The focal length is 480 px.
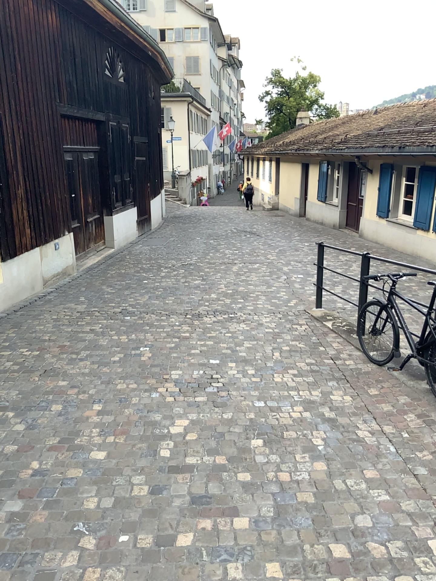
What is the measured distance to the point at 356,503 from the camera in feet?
8.51

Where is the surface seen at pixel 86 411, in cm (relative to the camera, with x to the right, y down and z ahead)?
(-101, 97, 372)

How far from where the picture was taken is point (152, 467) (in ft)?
9.72

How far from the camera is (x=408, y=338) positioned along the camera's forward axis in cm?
464

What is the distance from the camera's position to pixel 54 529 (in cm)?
241

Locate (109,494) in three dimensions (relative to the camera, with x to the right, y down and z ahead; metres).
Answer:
(-0.60, 1.17, 2.69)

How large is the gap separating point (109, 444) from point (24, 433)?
640 millimetres

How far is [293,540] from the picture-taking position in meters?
2.32

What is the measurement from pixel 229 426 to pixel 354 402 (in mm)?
1091

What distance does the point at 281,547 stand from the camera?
2277 mm

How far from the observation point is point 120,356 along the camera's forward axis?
4.91m

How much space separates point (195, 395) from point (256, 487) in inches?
53.1

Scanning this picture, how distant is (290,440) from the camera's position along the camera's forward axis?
329 cm

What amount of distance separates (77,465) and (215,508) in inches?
37.5

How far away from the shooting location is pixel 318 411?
3.73 metres

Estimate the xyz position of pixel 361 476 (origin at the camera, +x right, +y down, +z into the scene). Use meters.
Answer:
(0.85, 1.13, 2.85)
